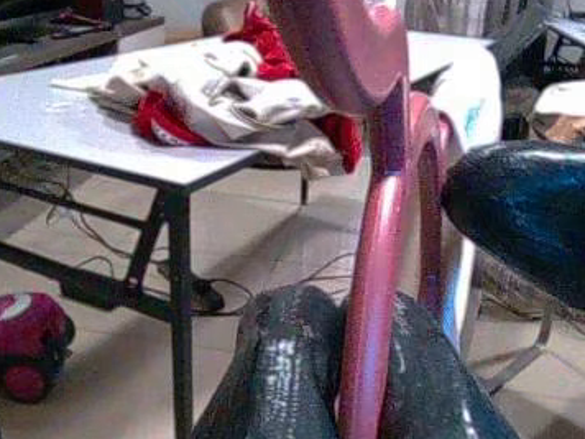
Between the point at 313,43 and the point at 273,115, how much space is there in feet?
2.730

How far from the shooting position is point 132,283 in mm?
946

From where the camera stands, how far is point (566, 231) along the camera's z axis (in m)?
0.109

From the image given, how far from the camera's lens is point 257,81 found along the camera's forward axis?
37.27 inches

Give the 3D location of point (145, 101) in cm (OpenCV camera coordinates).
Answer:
(-19.8, -15.9, 90.1)

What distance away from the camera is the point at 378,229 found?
0.295 feet

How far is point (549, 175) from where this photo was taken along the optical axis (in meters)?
0.112

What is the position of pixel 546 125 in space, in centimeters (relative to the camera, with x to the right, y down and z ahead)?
(39.8, -14.7, 106.4)

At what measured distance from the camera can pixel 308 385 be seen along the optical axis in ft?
0.213

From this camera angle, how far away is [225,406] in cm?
6.5

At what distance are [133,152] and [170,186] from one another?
4.35 inches

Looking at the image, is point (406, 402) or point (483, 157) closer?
point (406, 402)

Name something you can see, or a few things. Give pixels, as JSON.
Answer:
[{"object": "curved pink plastic hanger", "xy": [375, 214]}]

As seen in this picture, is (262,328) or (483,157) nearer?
(262,328)

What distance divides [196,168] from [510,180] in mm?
724

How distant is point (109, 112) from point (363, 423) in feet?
3.307

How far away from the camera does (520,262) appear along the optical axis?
0.113 metres
